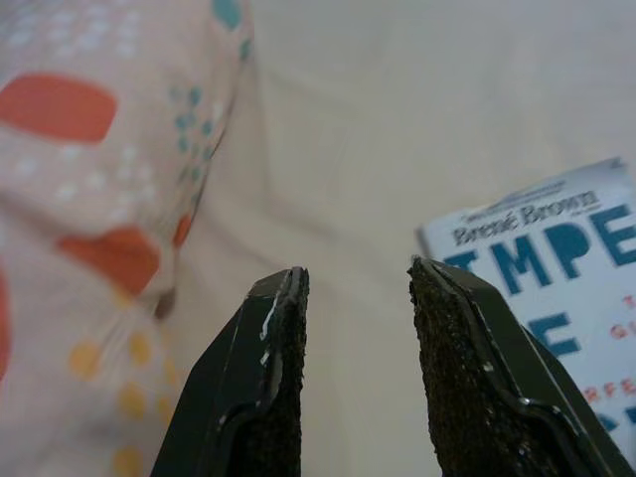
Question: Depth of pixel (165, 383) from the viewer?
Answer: Roughly 208 mm.

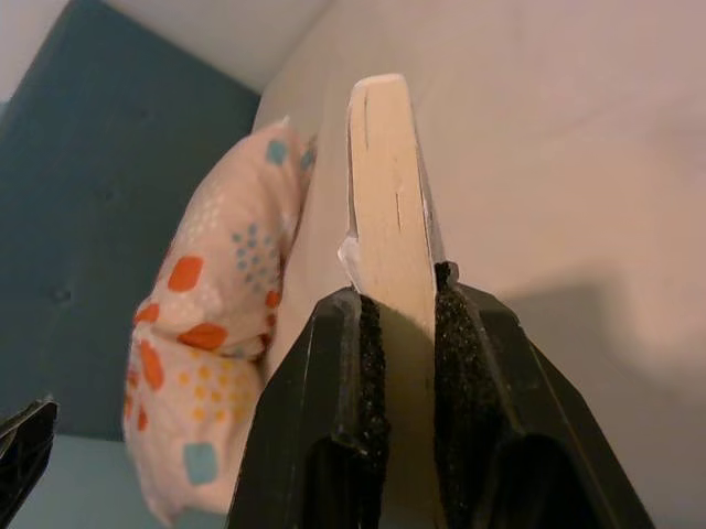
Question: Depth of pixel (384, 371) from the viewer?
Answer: Roughly 77 mm.

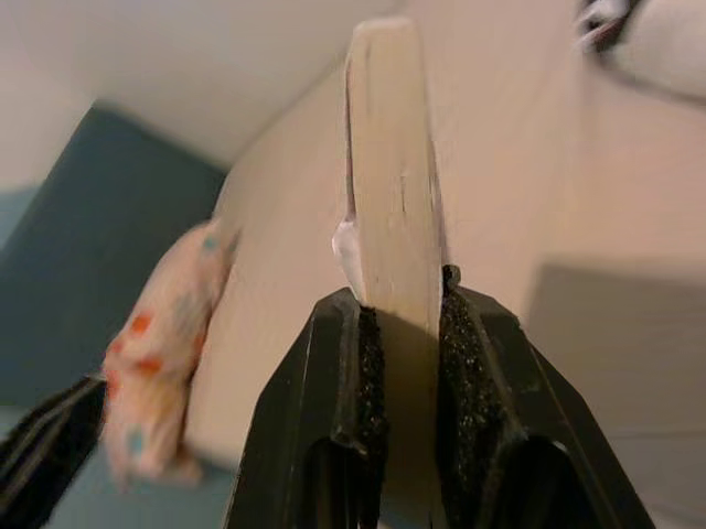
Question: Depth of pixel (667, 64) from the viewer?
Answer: Roughly 296 mm.

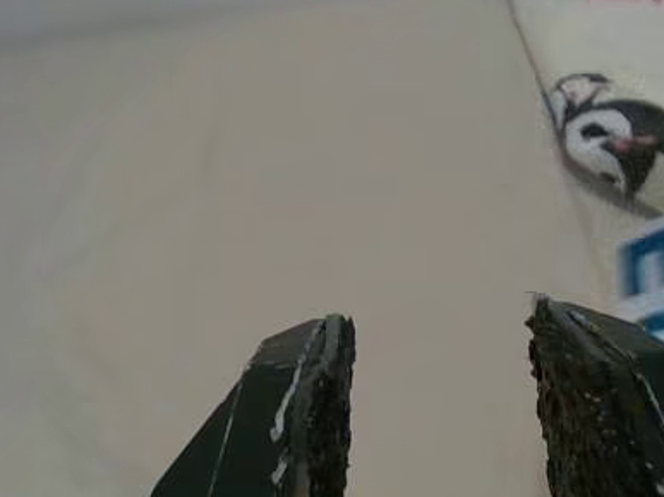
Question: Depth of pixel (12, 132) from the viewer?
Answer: Roughly 817 mm.

